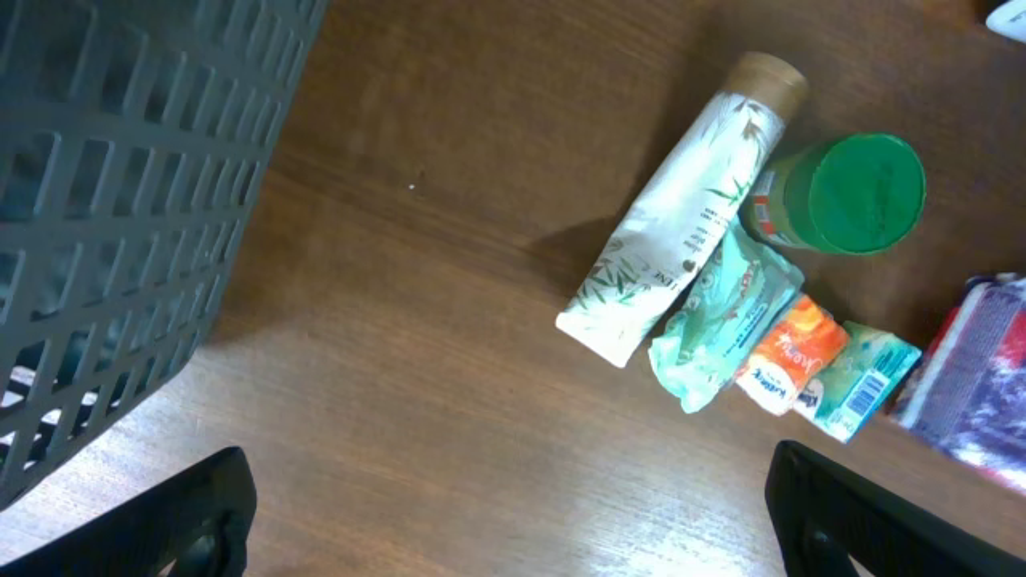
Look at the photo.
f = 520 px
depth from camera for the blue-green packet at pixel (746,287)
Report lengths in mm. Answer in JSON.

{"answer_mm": 329}

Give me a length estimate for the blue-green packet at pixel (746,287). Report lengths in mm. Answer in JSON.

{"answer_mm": 117}

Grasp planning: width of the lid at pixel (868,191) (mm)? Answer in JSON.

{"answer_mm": 65}

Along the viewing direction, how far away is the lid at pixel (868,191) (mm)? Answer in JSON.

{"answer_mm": 280}

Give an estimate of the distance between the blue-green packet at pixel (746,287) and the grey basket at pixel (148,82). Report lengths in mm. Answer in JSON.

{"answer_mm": 319}

